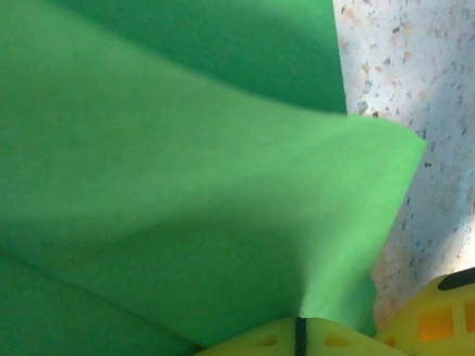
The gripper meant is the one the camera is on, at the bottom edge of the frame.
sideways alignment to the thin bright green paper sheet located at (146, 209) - left: 2.2 centimeters
